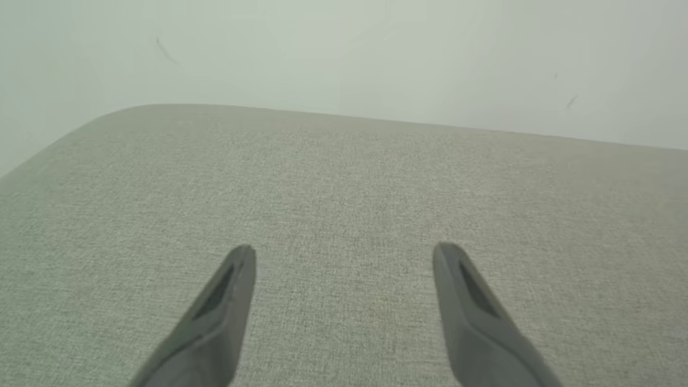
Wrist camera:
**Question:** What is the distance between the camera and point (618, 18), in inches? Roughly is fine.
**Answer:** 23 in

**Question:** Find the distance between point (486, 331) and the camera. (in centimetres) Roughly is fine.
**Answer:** 8 cm

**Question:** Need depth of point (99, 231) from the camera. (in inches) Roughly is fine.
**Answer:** 11 in

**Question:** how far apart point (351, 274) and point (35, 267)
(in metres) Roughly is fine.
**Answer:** 0.19 m

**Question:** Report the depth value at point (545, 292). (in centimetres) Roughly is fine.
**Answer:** 24 cm

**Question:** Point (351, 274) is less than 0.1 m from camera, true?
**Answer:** No

